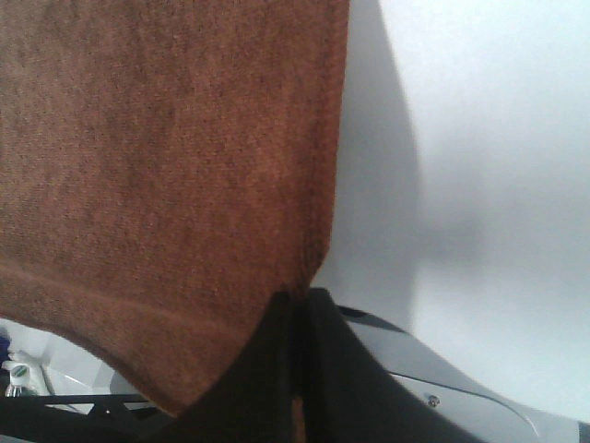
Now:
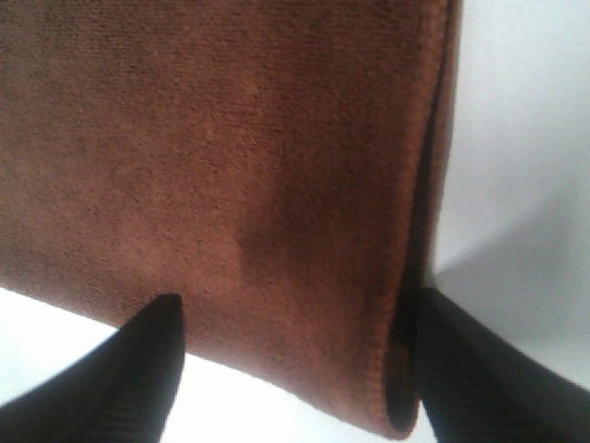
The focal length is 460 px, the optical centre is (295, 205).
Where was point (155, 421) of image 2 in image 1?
on the gripper
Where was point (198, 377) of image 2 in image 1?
out of view
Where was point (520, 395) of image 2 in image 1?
on the gripper
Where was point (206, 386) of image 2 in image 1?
out of view
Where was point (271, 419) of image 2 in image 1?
out of view
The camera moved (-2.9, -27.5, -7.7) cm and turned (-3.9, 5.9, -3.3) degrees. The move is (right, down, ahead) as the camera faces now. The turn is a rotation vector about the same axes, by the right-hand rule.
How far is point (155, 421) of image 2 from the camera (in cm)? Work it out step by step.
Match in image 1: it moves with the camera, so can't triangulate
Depth by eye ≈ 9.8 cm
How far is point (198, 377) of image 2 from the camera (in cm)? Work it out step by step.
Match in image 1: out of view, so can't triangulate
Depth by eye ≈ 18.8 cm
